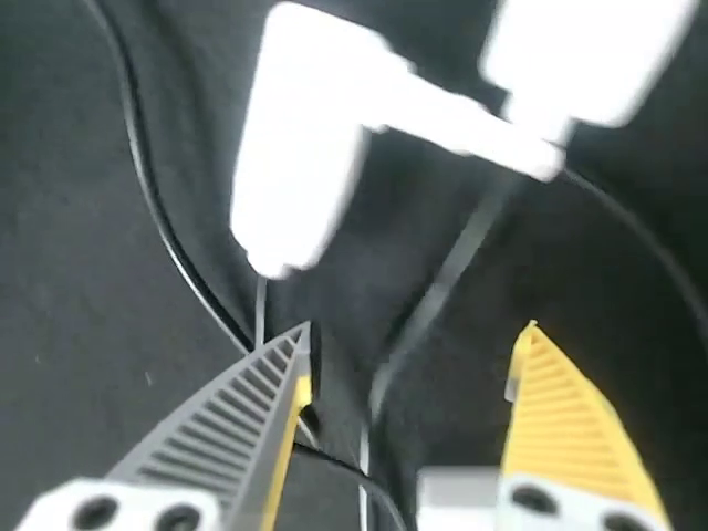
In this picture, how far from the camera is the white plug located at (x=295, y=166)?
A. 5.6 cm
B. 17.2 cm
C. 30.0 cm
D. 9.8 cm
D
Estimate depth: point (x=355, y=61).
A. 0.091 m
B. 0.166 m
A
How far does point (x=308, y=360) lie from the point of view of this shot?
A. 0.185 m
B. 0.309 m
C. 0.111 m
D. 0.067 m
C
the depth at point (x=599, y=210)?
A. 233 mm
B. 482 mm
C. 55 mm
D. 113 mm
D
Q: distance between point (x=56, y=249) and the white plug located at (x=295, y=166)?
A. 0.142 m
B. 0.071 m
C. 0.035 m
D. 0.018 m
B
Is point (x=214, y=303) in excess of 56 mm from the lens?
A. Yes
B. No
A
